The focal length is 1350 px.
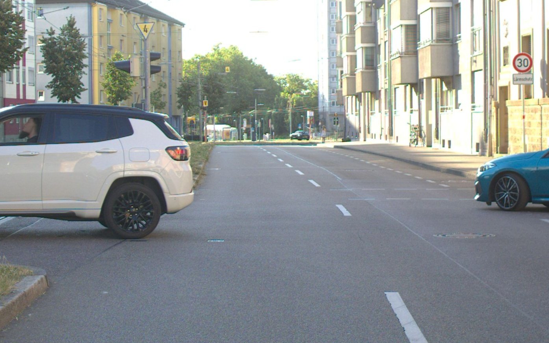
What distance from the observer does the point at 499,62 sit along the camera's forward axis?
152 feet

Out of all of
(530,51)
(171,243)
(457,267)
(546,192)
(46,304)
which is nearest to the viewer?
(46,304)

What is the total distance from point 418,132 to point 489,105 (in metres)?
19.4

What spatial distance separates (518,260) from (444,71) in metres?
39.6

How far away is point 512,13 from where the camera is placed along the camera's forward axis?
44.8 m

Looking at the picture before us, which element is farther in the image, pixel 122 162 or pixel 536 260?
pixel 122 162

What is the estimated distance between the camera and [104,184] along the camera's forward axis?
1642cm

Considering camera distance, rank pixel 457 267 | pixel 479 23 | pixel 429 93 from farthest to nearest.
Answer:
pixel 429 93 > pixel 479 23 > pixel 457 267

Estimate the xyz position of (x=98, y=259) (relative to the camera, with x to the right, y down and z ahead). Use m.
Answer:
(-1.86, 0.92, 14.20)

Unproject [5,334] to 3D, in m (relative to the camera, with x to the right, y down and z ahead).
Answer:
(-1.85, 1.11, 9.27)

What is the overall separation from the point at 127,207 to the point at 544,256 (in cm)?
502

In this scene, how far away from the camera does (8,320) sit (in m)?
9.54

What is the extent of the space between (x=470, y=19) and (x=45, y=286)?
143 ft

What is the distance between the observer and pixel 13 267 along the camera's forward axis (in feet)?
41.1

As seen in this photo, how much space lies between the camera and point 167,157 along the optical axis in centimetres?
1659

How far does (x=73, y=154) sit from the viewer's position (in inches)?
643

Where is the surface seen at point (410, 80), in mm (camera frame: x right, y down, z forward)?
(6427, -4264, 63744)

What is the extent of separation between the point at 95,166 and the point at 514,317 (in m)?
7.17

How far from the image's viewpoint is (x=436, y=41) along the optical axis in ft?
180

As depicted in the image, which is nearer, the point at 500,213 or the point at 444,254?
the point at 444,254

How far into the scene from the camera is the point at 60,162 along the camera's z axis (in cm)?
1630

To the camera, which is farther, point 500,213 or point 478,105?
point 478,105

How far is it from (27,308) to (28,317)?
0.82ft
